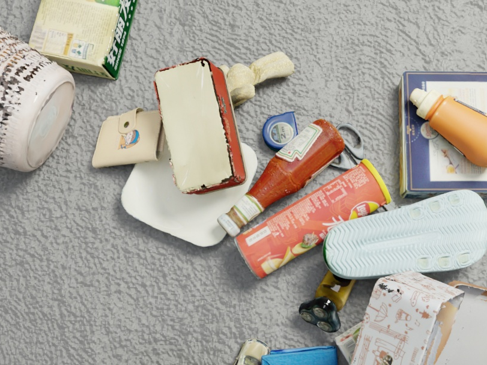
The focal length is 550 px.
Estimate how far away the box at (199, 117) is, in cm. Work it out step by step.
Edges: (185, 62), (212, 191)
Real size across the view ≈ 17.4 cm
Size in the image = √((212 - 185)² + (191 - 62)²) = 132 px
Distance from the camera = focal length × real size / size in the image = 550 × 17.4 / 132 = 72.5 cm
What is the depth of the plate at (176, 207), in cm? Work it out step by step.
Edges: (121, 192), (247, 192)
Real size across the view ≈ 18.1 cm
Size in the image = 247 - 121 = 126 px
Distance from the camera = focal length × real size / size in the image = 550 × 18.1 / 126 = 79.0 cm
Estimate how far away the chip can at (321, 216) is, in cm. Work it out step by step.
Edges: (243, 259), (381, 177)
Real size across the view ≈ 22.2 cm
Size in the image = √((381 - 243)² + (259 - 177)²) = 161 px
Distance from the camera = focal length × real size / size in the image = 550 × 22.2 / 161 = 75.8 cm
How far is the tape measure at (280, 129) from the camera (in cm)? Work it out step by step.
Edges: (262, 137), (297, 127)
Real size across the view ≈ 5.2 cm
Size in the image = √((297 - 262)² + (137 - 127)²) = 36 px
Distance from the camera = focal length × real size / size in the image = 550 × 5.2 / 36 = 79.4 cm
